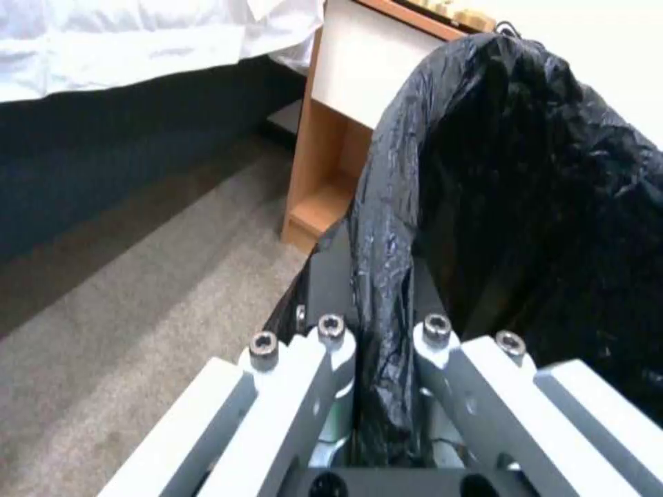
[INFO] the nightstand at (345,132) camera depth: 0.959 meters
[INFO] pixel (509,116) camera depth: 0.170 meters
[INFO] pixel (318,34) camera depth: 0.621 meters
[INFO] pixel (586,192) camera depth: 0.183 meters
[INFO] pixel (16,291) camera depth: 0.547 meters
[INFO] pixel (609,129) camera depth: 0.171 meters
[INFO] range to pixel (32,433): 0.429 meters
